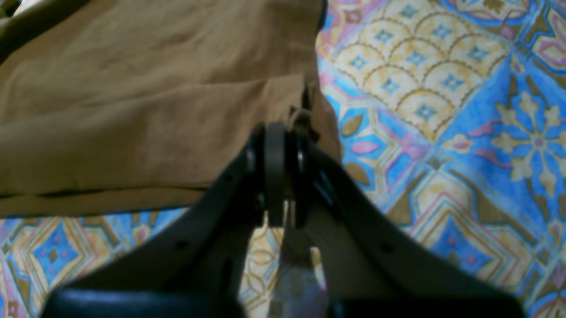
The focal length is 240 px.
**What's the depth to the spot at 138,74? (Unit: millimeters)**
It's roughly 176 mm from the lens.

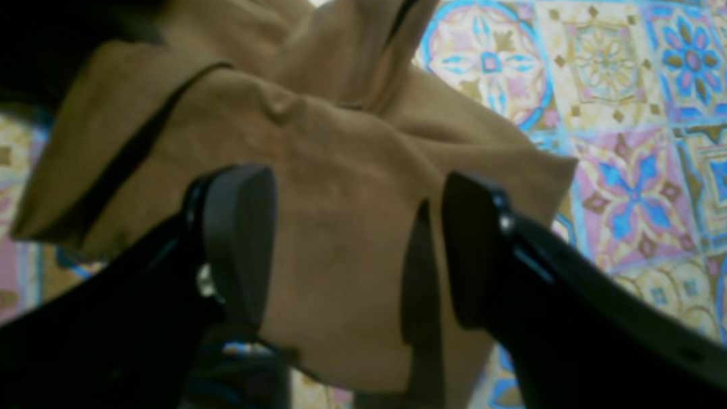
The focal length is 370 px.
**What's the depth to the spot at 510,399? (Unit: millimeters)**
It's roughly 190 mm from the lens.

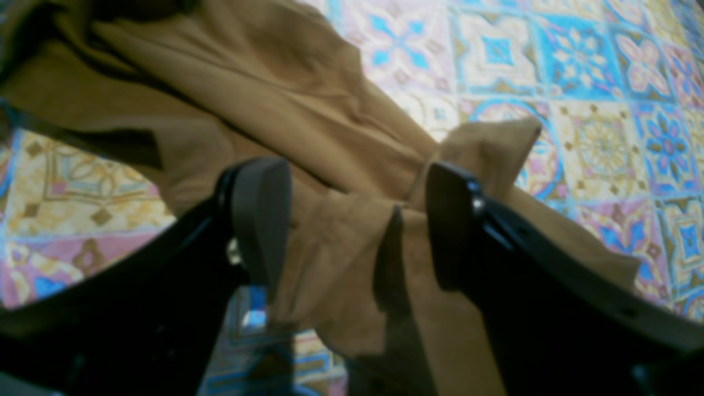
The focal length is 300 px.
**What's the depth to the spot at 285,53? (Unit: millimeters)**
It's roughly 188 mm from the lens.

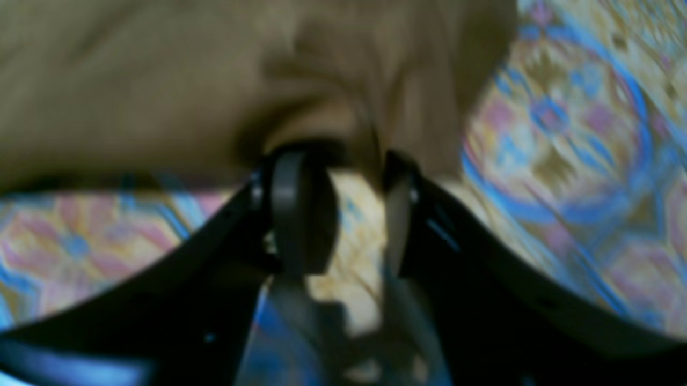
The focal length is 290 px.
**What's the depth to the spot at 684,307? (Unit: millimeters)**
It's roughly 117 mm from the lens.

